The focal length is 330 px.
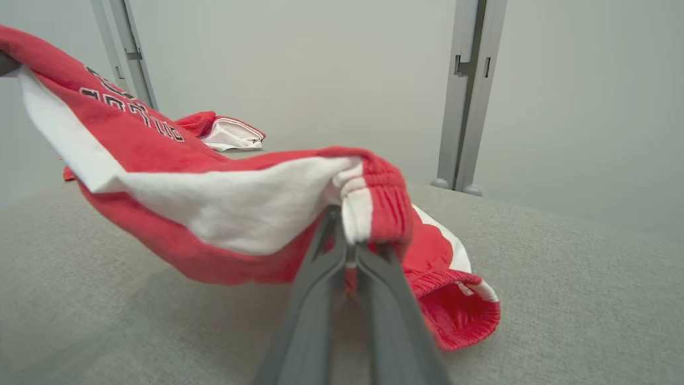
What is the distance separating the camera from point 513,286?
0.881 ft

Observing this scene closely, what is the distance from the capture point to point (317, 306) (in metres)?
0.07

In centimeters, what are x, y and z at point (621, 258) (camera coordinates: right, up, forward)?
(26.2, -6.2, 30.5)

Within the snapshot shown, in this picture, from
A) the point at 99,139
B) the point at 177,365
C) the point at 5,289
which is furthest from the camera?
the point at 5,289

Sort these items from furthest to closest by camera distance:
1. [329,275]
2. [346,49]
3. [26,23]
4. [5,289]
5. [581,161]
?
[26,23] > [346,49] > [581,161] > [5,289] > [329,275]

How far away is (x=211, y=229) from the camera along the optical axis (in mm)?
119

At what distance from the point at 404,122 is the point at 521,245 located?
0.45 metres

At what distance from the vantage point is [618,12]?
1.574 feet

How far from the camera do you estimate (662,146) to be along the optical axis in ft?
1.72

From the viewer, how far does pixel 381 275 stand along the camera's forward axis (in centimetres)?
7.6

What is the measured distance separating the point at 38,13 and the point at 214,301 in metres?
1.01

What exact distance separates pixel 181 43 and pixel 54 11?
31.5 centimetres

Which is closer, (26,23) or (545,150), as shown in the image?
(545,150)

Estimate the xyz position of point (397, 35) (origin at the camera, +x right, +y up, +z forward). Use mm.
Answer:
(111, 312, 646)

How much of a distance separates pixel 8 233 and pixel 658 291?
0.67m

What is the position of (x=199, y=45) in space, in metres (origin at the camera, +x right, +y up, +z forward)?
(-0.399, 0.412, 0.897)

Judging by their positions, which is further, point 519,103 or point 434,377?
point 519,103

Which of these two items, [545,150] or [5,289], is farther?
[545,150]

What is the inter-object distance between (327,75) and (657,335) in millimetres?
696

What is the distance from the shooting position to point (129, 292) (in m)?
0.28

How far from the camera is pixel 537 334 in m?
0.23

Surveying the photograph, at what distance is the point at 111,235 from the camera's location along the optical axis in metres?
0.35

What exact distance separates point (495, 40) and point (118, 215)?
0.64 metres
